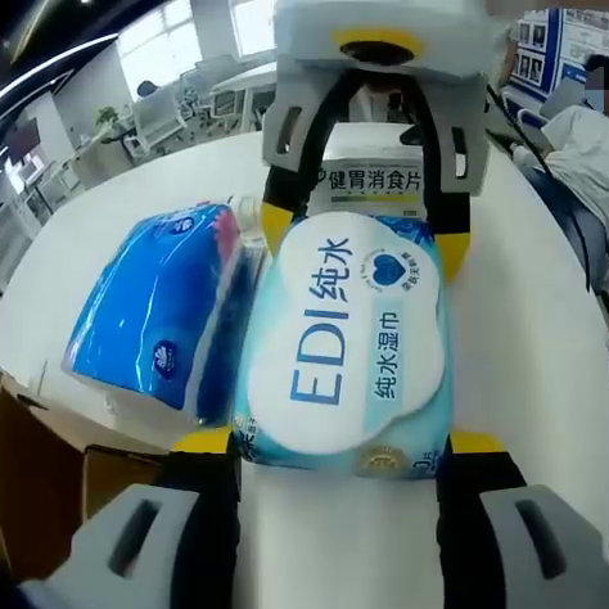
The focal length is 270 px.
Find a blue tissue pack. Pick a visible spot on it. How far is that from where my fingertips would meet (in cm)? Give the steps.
Where the fingertips would meet: at (329, 417), depth ≈ 12.4 cm
Blue tissue pack: at (346, 382), depth ≈ 9.2 cm
Forward = object depth - fingertip depth = 9.2 - 12.4 = -3.2 cm
Right of the fingertips ≈ 0.7 cm
Down from the fingertips ≈ -2.6 cm
Straight-line distance = √(forward² + right² + down²) = √((-3.2)² + 0.7² + (-2.6)²) = 4.2 cm
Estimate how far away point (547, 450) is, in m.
0.115
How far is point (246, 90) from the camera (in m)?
1.277
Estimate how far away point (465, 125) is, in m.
0.092
